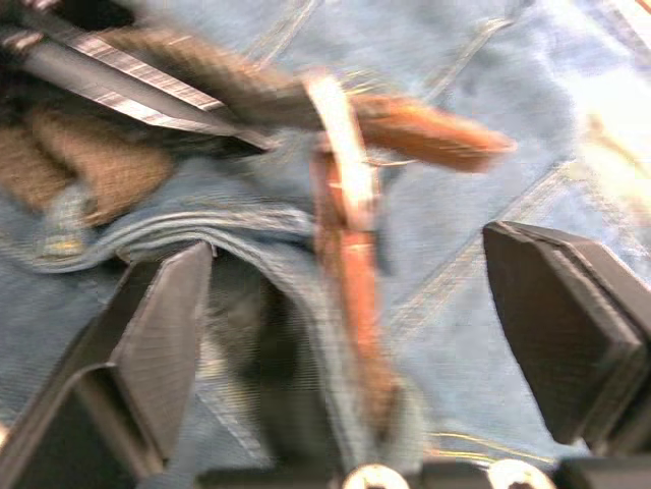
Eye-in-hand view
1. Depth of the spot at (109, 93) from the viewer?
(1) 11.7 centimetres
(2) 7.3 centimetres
1
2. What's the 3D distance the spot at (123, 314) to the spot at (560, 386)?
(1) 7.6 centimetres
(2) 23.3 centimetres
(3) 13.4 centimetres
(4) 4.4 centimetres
1
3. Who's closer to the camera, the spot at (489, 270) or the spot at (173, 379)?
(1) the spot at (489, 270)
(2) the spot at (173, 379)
2
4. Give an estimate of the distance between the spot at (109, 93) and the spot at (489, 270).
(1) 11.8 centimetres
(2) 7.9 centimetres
1
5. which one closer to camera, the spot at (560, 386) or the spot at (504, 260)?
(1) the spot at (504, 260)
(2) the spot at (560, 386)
2
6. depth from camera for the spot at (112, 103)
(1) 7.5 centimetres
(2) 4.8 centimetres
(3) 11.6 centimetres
3
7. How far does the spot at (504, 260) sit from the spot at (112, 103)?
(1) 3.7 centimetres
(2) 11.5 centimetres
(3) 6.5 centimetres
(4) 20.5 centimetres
2
